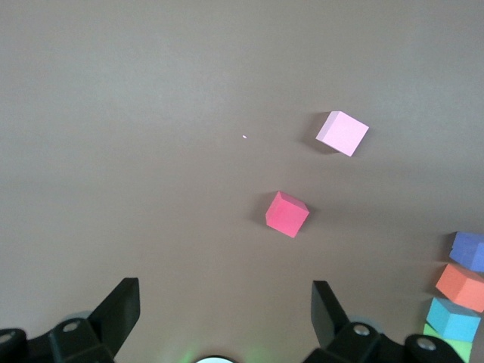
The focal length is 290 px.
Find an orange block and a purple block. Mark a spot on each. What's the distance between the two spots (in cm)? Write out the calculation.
Orange block: at (463, 286), depth ≈ 58.7 cm
Purple block: at (467, 247), depth ≈ 58.4 cm
Offset across the image ≈ 8.0 cm
Depth offset = 58.7 − 58.4 = 0.3 cm
Total distance = √(offset across the image² + depth offset²) = √(8.0² + 0.3²) = 8.0 cm
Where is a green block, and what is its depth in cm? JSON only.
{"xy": [463, 348], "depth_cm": 62.8}
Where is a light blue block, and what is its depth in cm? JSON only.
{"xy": [454, 321], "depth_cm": 60.8}
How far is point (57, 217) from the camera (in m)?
0.638
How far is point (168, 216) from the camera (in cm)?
62.8
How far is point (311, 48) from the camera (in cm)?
54.8
